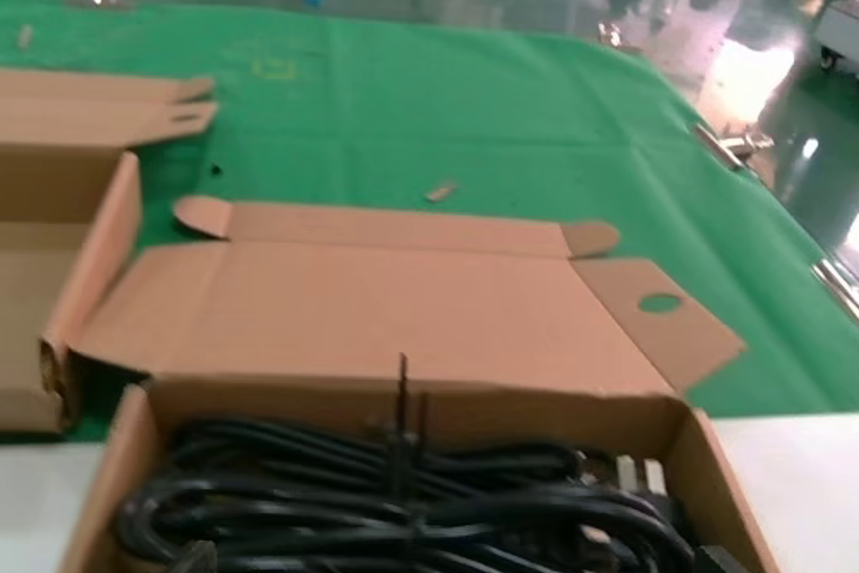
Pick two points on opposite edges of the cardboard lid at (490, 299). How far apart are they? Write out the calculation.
Real size: about 31.9 cm
Opposite edges: (119, 284), (702, 308)
Size in pixels = sqrt((702 - 119)^2 + (308 - 284)^2) = 583 px
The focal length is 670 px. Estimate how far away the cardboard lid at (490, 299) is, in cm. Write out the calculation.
Distance from the camera = focal length * real size / size in pixels = 670 * 31.9 / 583 = 36.7 cm
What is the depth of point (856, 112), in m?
2.89
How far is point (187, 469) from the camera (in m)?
0.28
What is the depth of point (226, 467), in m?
0.28
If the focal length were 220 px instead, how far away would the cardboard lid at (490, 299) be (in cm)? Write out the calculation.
Distance from the camera = focal length * real size / size in pixels = 220 * 31.9 / 583 = 12.0 cm
